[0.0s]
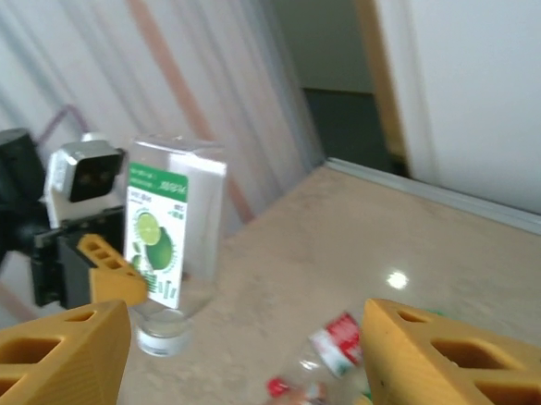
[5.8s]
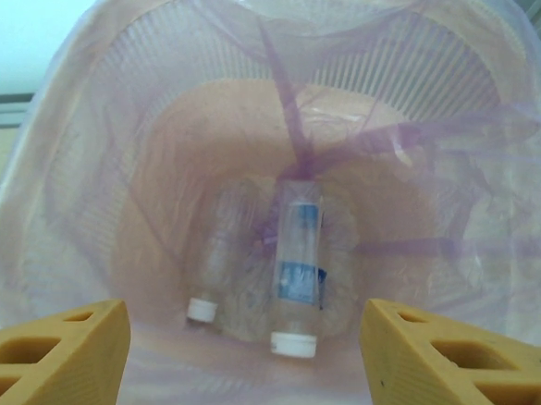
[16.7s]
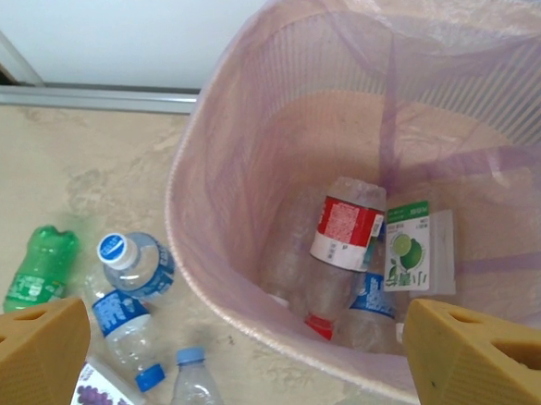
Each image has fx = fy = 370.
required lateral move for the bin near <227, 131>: Left.
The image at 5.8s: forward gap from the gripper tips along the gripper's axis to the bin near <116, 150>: 162 mm.
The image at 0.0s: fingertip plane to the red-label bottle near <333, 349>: 258 mm.
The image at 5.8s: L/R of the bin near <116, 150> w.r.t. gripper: Left.
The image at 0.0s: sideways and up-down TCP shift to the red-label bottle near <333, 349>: Right by 114 mm; down by 331 mm.
